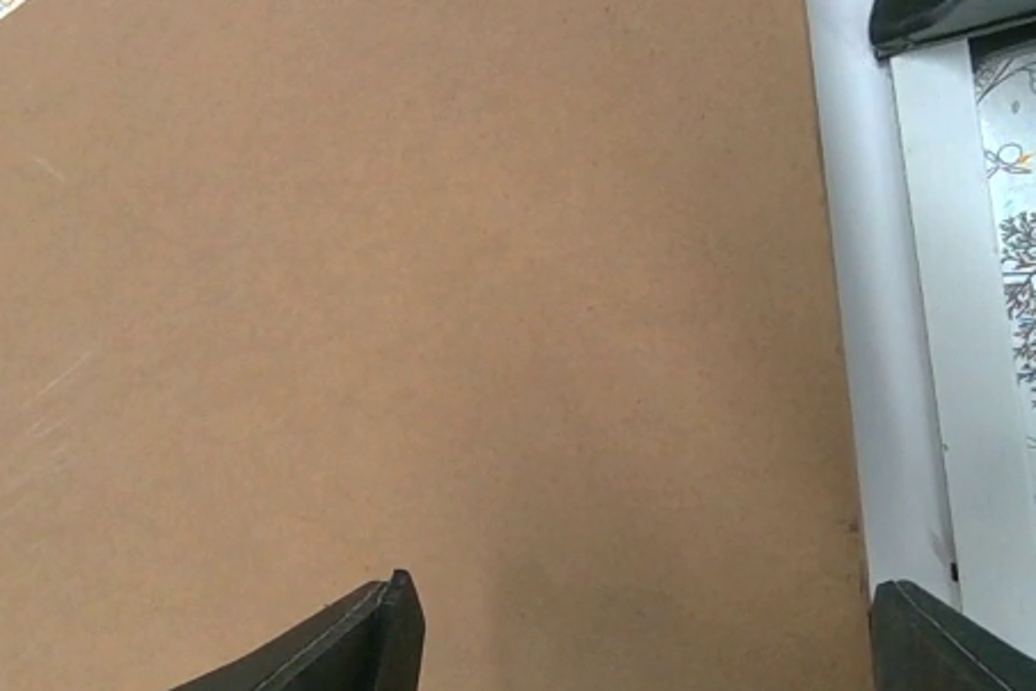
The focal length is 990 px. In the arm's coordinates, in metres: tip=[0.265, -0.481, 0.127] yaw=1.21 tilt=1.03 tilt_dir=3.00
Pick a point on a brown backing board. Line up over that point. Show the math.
Brown backing board: pixel (339, 275)
Spot straight below the gripper: (776, 591)
Error right in the image ≈ -0.130 m
Error up in the image ≈ 0.092 m
Image right, in the arm's axes = (cos(yaw), sin(yaw)) = (cos(1.21), sin(1.21)) = (0.353, 0.936)
Image up, in the arm's axes = (-sin(yaw), cos(yaw)) = (-0.936, 0.353)
Move = error right · image right + error up · image up = -0.130 · (0.353, 0.936) + 0.092 · (-0.936, 0.353) = (-0.132, -0.089) m
Goal = tip + move = (0.265, -0.481) + (-0.132, -0.089) = (0.133, -0.570) m
Length of the move = √((-0.132)² + (-0.089)²) = 0.159 m
Lined up already (within 0.02 m)? 0.159 ≥ 0.02, so no
